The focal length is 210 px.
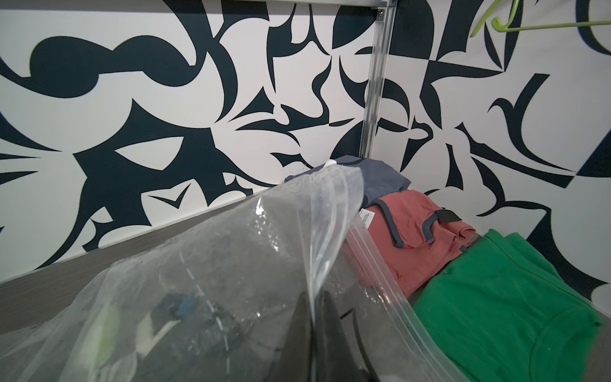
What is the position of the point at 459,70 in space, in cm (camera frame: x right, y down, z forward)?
(35.3, -25.3, 50.4)

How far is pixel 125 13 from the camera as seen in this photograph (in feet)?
1.106

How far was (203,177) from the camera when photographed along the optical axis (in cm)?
51.6

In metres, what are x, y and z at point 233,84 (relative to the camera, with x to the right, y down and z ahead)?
(-0.169, -0.207, 0.470)

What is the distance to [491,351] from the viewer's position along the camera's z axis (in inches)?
11.82

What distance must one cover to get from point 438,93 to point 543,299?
45.2 cm

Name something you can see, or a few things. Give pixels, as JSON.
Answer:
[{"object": "vacuum bag", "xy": [231, 251]}]

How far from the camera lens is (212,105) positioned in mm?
463

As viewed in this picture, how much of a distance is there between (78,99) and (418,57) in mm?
733

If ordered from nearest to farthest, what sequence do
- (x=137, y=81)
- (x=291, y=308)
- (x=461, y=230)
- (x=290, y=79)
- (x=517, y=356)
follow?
(x=291, y=308)
(x=517, y=356)
(x=137, y=81)
(x=461, y=230)
(x=290, y=79)

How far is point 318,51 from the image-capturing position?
1.809 feet

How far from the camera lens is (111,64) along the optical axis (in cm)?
35.2

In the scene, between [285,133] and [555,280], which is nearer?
[555,280]

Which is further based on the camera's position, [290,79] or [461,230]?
[290,79]

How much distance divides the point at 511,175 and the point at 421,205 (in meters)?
0.192

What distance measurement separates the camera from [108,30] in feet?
1.096

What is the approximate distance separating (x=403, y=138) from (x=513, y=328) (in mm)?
497

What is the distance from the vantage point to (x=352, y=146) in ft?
2.554
